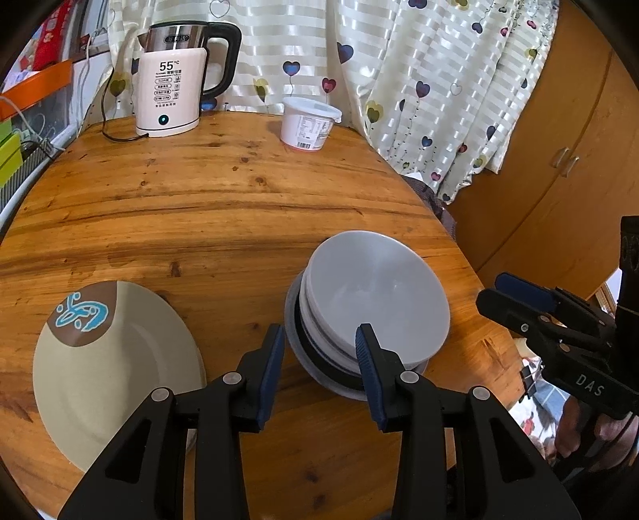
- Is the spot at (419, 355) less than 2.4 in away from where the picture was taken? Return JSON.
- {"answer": false}
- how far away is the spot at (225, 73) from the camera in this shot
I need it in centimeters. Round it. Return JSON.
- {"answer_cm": 35}
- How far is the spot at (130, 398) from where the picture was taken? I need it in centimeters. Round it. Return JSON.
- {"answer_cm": 11}
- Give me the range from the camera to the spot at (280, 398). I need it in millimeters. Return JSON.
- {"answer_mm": 167}
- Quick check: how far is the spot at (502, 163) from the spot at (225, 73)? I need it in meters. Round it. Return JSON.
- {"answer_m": 1.01}
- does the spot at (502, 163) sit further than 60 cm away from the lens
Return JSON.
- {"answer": true}
